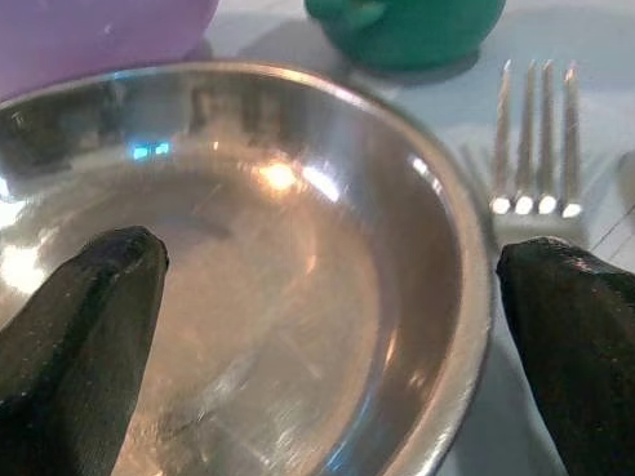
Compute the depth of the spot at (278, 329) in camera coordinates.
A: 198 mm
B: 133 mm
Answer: B
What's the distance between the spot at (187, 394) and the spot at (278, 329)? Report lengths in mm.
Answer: 27 mm
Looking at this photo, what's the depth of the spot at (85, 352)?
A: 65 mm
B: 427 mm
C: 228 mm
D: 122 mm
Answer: A
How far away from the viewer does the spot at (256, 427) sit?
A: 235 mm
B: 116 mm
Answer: B
